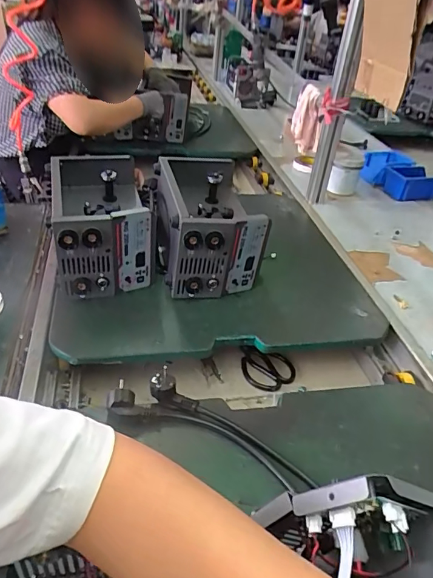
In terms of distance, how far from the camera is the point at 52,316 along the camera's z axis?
77.0cm

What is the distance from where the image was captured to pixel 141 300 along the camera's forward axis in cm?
80.0

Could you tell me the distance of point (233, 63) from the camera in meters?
2.02

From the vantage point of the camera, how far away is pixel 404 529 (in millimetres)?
304

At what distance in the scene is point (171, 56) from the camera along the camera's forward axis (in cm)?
250.3

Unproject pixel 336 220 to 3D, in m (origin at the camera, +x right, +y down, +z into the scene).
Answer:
(0.316, -0.180, 1.178)

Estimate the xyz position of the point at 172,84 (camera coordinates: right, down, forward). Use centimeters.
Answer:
(-14.0, -65.2, 142.5)

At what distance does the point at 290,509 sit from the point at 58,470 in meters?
0.18

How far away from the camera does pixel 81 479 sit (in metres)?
0.28

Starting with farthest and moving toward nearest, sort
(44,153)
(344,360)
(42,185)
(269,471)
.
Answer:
1. (44,153)
2. (42,185)
3. (344,360)
4. (269,471)

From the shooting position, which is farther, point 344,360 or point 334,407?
point 344,360

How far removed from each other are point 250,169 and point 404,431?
104.5cm

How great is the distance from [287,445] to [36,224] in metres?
0.73

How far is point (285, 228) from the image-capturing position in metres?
1.10

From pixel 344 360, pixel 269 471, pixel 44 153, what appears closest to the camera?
pixel 269 471

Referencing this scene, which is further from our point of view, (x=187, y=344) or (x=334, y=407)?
(x=187, y=344)

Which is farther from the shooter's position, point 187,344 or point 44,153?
point 44,153

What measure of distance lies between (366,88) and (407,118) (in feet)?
3.71

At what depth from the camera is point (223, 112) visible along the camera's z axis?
5.804 ft

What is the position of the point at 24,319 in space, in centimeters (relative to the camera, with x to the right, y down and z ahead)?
(-32.0, 5.0, 74.3)

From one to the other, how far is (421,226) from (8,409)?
109.3cm

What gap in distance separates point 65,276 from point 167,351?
0.739ft

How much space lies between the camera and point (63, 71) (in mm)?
1132
